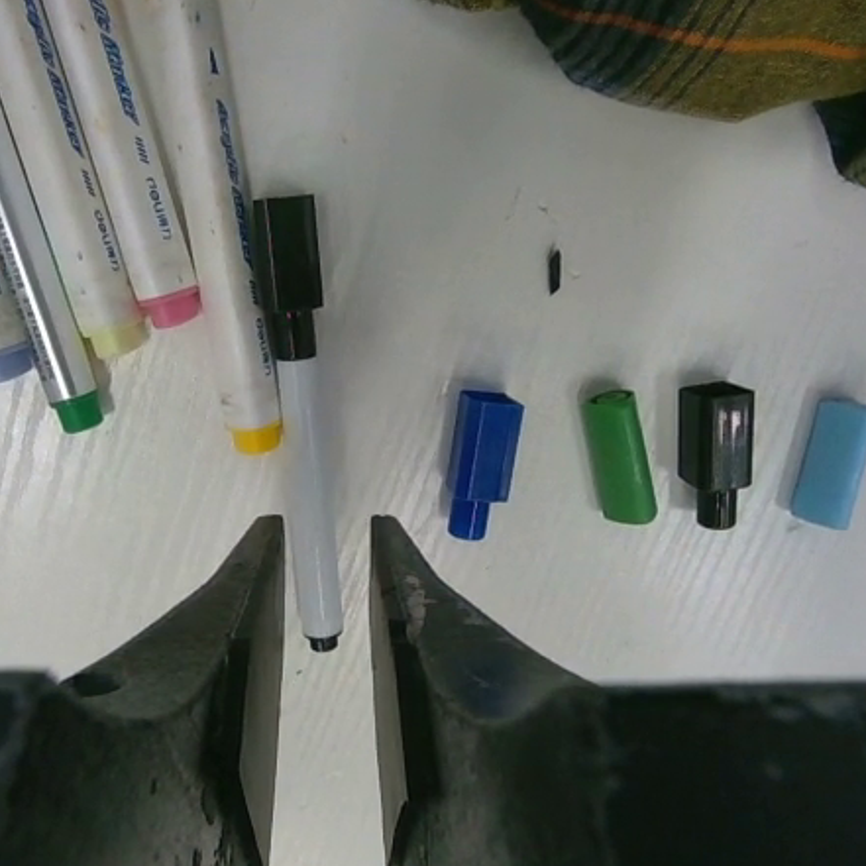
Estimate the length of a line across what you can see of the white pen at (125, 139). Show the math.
Real size ≈ 1.3 cm
Endpoints: (91, 150), (152, 131)
Apparent size = √((152 - 91)² + (150 - 131)²) = 64 px
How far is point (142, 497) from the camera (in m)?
0.176
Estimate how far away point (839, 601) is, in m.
0.200
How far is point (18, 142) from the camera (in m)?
0.147
